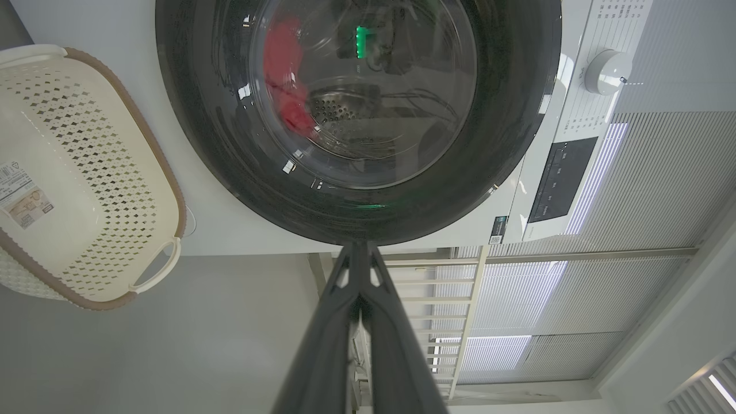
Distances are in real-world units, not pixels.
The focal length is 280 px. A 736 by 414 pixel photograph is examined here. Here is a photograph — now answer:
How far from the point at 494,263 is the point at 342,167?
1.578 m

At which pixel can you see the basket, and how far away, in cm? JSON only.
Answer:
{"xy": [85, 172], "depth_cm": 41.5}

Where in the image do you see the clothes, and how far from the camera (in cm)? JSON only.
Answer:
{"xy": [284, 57], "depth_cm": 39.8}

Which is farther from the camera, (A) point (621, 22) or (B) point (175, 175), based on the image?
(B) point (175, 175)

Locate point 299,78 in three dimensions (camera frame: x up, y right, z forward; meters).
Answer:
(0.185, -0.104, 0.428)

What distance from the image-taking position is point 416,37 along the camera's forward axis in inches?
15.00

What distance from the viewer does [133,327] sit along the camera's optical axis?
493 mm

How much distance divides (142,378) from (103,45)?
564mm

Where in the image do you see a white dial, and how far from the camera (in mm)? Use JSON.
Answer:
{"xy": [604, 71], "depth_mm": 361}

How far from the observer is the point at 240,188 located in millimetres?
425

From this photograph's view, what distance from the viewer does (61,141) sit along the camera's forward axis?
382 mm

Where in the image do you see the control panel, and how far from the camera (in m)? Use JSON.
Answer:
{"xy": [558, 177], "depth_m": 0.462}

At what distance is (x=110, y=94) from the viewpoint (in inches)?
14.16

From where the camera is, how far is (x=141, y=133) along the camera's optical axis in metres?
0.402

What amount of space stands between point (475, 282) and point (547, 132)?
139.3cm

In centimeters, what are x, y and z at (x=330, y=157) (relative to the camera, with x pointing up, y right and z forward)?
(6.8, -6.1, 46.5)

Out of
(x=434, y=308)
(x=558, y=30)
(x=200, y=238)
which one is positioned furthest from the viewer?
(x=434, y=308)

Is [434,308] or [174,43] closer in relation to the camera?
[174,43]

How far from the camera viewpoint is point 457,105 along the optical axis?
15.27 inches

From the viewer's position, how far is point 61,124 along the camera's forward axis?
1.221ft

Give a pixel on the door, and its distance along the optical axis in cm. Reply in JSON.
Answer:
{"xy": [517, 115], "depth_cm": 34.9}

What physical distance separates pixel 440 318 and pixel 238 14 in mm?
1860
